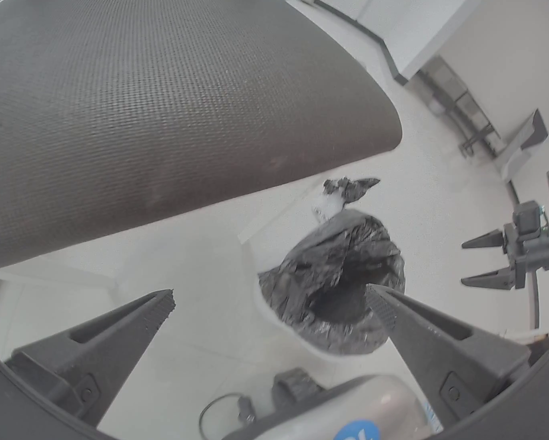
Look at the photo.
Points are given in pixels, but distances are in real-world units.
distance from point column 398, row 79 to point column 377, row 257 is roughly 199.7 cm
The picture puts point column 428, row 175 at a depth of 105.8 cm.
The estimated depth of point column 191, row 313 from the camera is 42.8 cm.
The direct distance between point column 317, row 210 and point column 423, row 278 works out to 59.1 cm.
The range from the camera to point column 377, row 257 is 36.6 cm.
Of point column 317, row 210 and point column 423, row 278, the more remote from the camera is point column 423, row 278.
